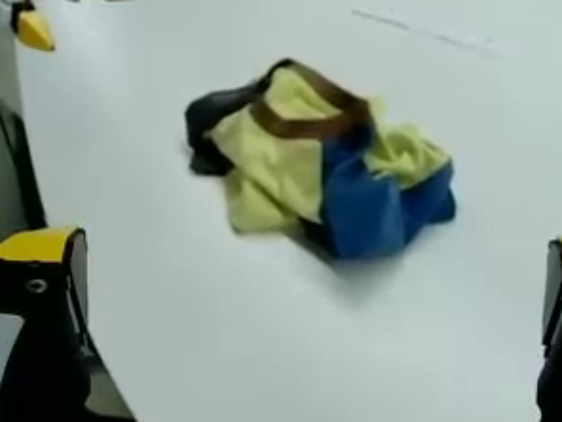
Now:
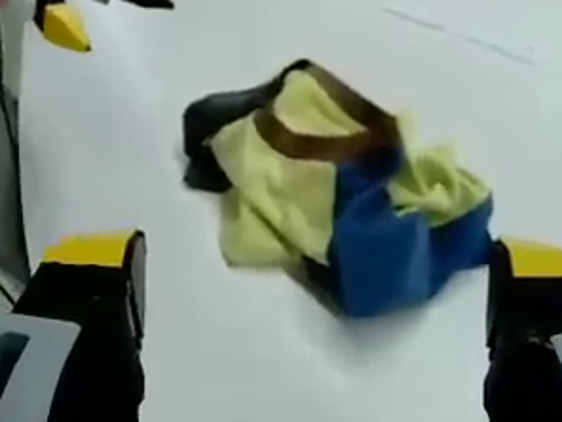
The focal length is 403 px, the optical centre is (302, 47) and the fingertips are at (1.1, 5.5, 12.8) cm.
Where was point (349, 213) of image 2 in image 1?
[334, 180]
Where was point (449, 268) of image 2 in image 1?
[417, 223]
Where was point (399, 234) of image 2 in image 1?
[375, 195]
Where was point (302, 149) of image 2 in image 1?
[291, 130]
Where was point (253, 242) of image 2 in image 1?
[256, 212]
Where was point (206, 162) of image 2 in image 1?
[207, 151]
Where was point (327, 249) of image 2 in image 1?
[319, 210]
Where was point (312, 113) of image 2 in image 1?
[297, 102]
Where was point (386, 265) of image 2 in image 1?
[366, 219]
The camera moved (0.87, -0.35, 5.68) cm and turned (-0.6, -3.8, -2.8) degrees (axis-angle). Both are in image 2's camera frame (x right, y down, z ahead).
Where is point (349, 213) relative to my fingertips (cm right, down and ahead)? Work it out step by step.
Match in image 1: (334, 180)
Lens distortion: too large to triangulate
Depth by eye ≈ 21.5 cm
Right of the camera ≈ 2.7 cm
Down from the camera ≈ 9.5 cm
From the fingertips = (right, down, depth) - fingertips = (2.7, 9.5, 21.5) - (1.1, 5.5, 12.8) = (1.6, 4.0, 8.7) cm
Between the fingers? no
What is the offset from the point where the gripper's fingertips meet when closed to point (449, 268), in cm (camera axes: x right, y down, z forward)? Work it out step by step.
Match in image 1: (417, 223)
Lens distortion: too large to triangulate
Depth by eye ≈ 20.6 cm
Right of the camera ≈ 8.8 cm
Down from the camera ≈ 13.4 cm
From the fingertips = (right, down, depth) - fingertips = (8.8, 13.4, 20.6) - (1.1, 5.5, 12.8) = (7.7, 7.9, 7.8) cm
Between the fingers? no
